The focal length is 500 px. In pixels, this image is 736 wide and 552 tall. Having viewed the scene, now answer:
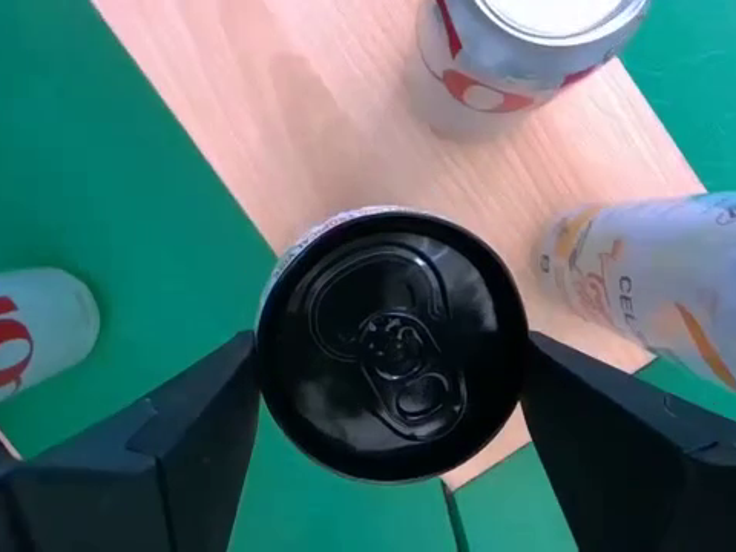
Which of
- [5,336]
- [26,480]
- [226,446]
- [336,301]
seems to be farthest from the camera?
[5,336]

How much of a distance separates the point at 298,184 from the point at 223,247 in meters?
0.078

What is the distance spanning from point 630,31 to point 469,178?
121 millimetres

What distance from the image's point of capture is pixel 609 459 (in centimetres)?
7.5

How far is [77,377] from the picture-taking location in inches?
12.46

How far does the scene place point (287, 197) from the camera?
0.836 feet

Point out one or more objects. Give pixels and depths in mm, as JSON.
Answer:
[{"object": "black-topped can", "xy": [393, 345], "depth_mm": 102}]

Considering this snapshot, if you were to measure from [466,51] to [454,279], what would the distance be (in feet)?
0.247

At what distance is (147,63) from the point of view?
0.250 meters

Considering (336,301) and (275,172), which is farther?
(275,172)

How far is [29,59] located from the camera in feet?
0.965

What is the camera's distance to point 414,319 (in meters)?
0.103

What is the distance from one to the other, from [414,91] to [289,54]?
65 mm

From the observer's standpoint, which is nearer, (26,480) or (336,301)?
(26,480)

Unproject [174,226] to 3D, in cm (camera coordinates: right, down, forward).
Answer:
(-11.9, -3.0, 30.3)

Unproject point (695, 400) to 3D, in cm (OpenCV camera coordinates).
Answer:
(20.2, 7.7, 31.0)

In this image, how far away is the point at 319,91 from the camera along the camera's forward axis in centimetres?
24.9

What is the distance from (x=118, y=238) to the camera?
1.001ft
